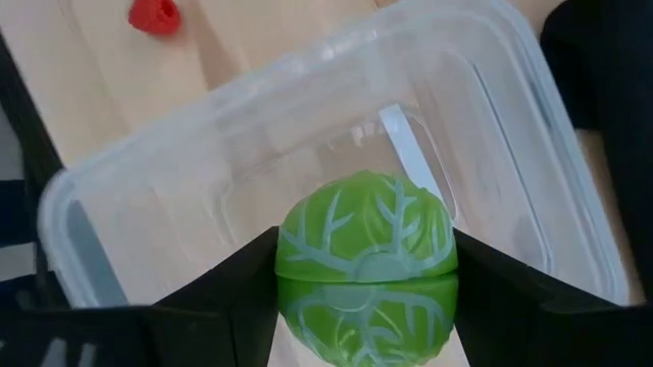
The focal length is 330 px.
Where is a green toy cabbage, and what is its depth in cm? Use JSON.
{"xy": [368, 260], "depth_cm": 7.5}
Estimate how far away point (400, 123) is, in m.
0.179
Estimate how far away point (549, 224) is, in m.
0.177
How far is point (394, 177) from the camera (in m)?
0.088
